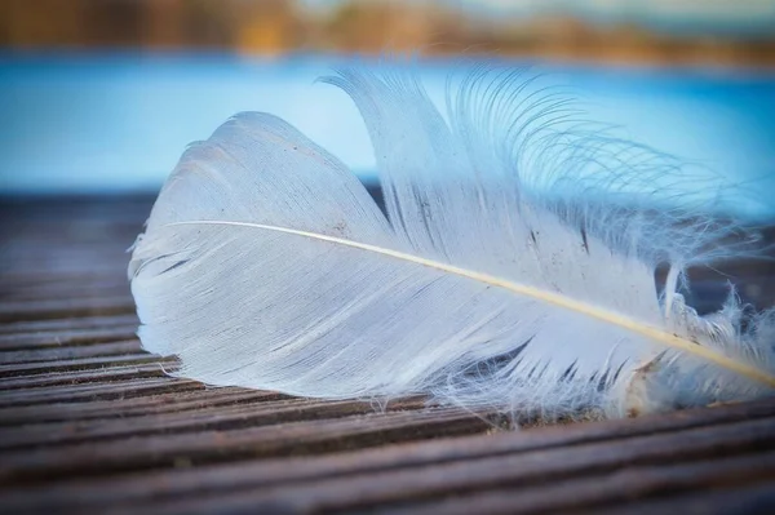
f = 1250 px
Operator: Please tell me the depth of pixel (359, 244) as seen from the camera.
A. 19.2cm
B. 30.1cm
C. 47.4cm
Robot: A. 19.2cm
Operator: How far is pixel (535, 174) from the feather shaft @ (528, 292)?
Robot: 1.9cm
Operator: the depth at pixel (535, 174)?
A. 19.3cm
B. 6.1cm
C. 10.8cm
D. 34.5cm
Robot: A. 19.3cm
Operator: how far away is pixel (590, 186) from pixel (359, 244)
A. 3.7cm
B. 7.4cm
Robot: A. 3.7cm
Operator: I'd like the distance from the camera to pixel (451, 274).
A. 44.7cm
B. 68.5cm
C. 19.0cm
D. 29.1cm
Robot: C. 19.0cm
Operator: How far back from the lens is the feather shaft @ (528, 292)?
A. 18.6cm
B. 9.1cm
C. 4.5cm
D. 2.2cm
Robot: A. 18.6cm
